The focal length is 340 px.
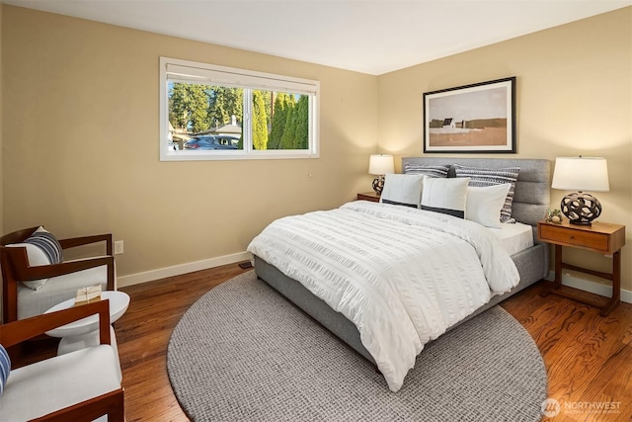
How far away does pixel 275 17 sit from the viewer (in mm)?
2906

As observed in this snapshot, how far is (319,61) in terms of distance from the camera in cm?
428

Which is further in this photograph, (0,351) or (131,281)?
(131,281)

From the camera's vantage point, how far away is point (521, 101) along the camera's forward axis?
344 cm

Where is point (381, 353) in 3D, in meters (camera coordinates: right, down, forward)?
(0.34, 0.74, 1.78)

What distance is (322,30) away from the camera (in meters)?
3.20

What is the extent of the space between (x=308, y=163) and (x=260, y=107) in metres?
0.92

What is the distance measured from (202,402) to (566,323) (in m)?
2.59

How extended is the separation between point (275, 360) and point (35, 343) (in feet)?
5.25

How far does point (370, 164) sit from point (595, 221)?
2.57 metres

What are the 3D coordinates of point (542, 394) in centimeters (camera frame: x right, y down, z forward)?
(119, 97, 179)

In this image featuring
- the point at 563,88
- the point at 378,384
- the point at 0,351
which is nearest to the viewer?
the point at 0,351

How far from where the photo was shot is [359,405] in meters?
1.72

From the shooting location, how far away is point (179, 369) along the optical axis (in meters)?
2.03

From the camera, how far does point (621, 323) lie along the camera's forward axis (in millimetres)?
2547

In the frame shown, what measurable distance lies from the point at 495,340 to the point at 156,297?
2.74 m

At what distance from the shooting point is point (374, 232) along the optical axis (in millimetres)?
2680

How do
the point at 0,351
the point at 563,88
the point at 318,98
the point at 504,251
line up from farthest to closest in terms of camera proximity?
1. the point at 318,98
2. the point at 563,88
3. the point at 504,251
4. the point at 0,351

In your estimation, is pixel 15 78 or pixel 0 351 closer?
pixel 0 351

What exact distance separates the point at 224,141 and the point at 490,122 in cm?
296

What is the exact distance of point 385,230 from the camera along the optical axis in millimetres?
2727

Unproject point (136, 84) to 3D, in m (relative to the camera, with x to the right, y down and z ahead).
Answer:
(-1.69, -1.19, 3.19)

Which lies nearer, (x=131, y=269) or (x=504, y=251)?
(x=504, y=251)
